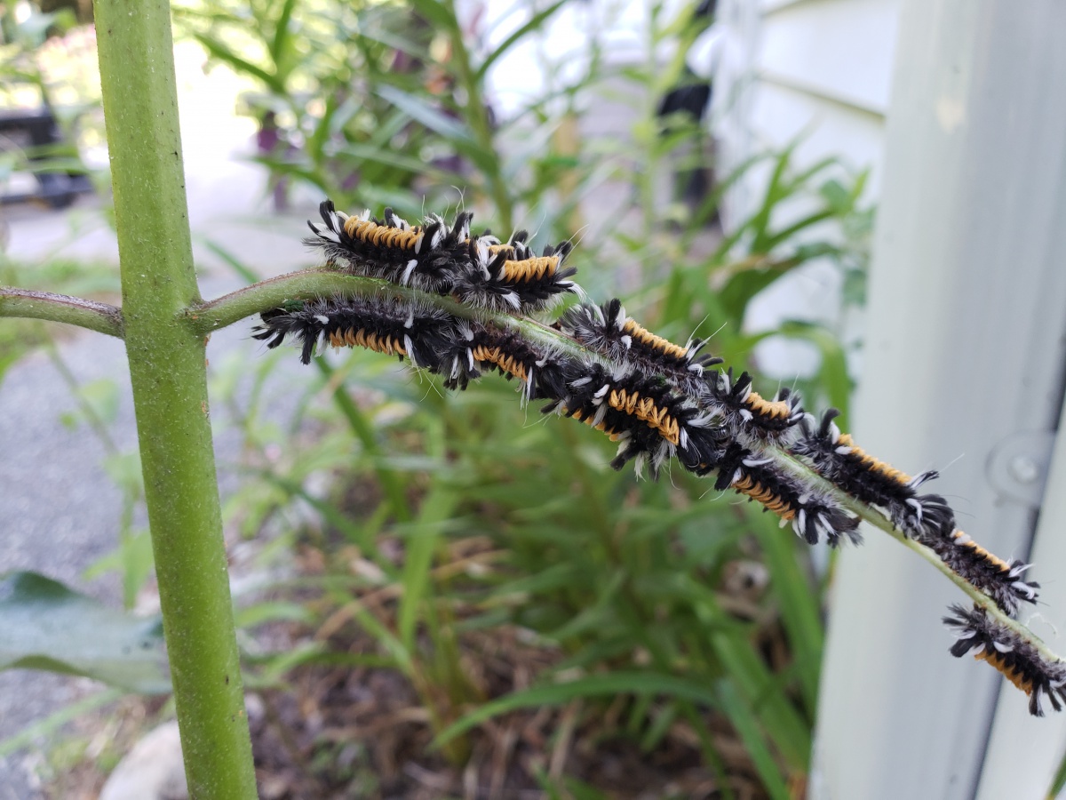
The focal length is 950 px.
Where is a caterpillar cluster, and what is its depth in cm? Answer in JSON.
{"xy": [644, 399], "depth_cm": 13.0}
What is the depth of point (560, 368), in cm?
12.9
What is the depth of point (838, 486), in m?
0.133
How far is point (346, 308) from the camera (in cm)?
13.1
